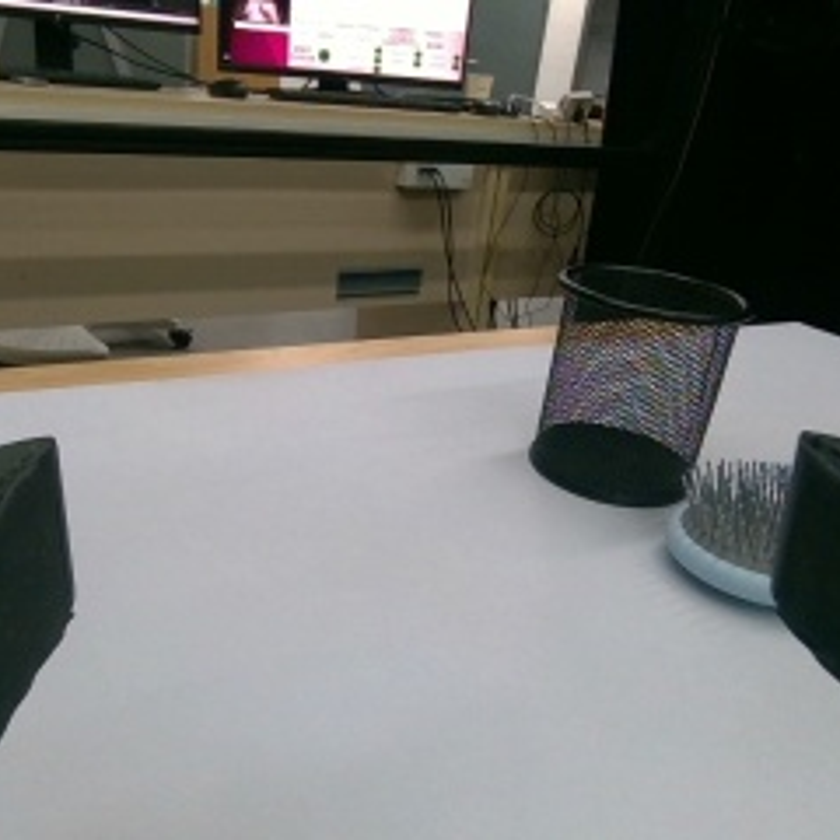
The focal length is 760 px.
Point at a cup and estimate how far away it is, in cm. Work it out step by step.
Location: (652, 323)
Opposite edges: (549, 370), (711, 402)
Size in the image = √((711 − 549)² + (402 − 370)²) = 165 px
Actual size ≈ 7.4 cm
Distance from the camera = focal length × actual size / size in the image = 760 × 7.4 / 165 = 34.1 cm
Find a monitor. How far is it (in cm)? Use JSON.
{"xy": [383, 43], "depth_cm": 179.8}
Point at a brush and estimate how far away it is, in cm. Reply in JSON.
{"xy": [722, 523], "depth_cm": 31.7}
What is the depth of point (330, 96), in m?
1.715
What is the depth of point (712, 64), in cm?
140.0
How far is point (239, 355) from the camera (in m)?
0.575
